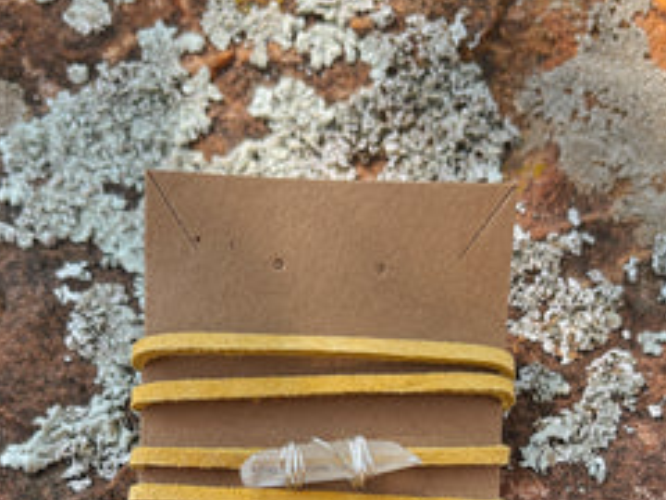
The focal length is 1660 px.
In the actual world, the yellow suede cord near (370, 384) is how far from the brown display card near (326, 295)? Roughly 0.017 metres.
Could you estimate how far the yellow suede cord near (370, 384) is from the camera? Roughly 0.271 metres.
